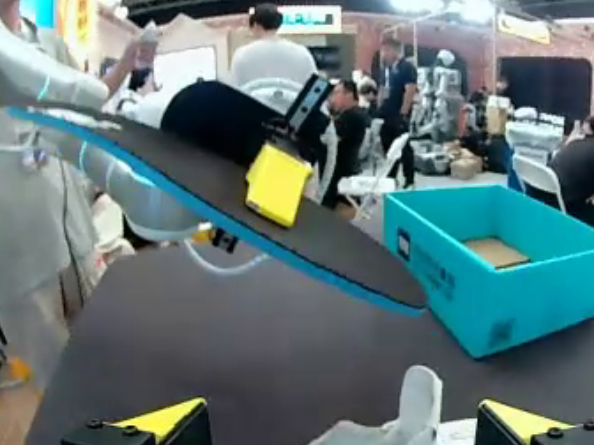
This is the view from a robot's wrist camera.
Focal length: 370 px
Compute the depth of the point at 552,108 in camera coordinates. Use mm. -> 4573 mm
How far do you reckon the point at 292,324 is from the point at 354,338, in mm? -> 105 mm
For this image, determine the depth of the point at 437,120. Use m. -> 4.342 m
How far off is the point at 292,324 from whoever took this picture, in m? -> 0.574 m
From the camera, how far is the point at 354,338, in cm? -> 52.4 cm
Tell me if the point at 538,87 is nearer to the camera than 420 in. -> yes
